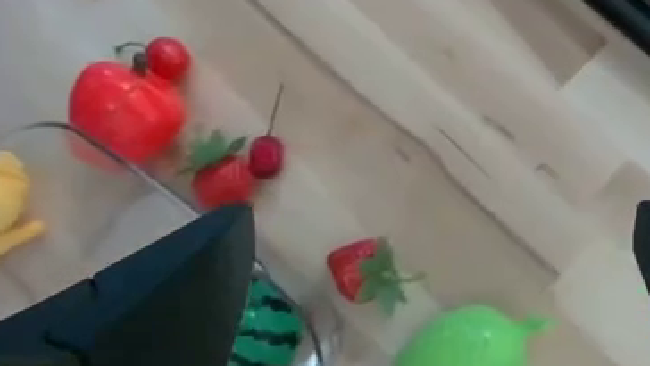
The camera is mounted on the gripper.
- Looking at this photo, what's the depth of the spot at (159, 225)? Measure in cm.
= 35.1
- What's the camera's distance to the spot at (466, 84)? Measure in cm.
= 32.4
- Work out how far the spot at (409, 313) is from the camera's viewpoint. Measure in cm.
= 31.5
